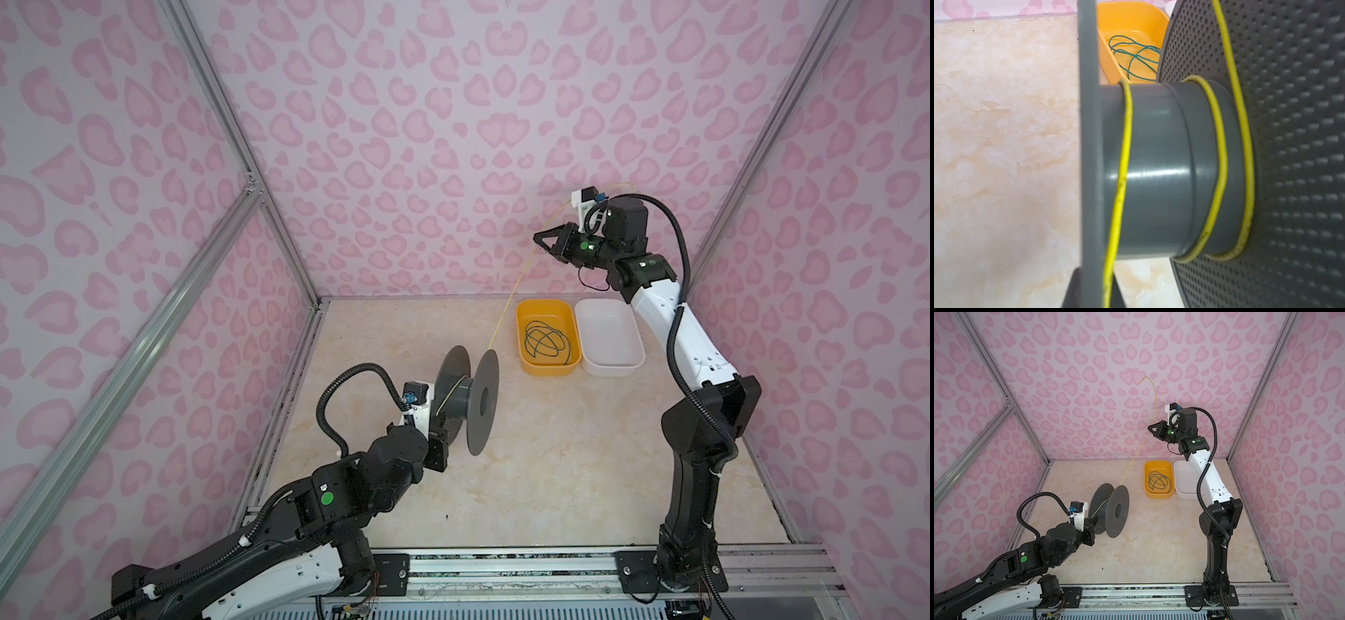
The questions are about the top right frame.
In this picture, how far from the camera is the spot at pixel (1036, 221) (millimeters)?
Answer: 337mm
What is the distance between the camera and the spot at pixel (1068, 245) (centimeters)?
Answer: 33.6cm
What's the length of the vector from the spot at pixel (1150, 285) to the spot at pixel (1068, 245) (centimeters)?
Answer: 10.6cm
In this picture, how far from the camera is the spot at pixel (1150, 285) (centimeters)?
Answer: 34.3cm
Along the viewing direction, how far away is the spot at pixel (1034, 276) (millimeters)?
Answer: 307mm
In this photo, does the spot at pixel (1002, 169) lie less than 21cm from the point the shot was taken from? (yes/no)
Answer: no
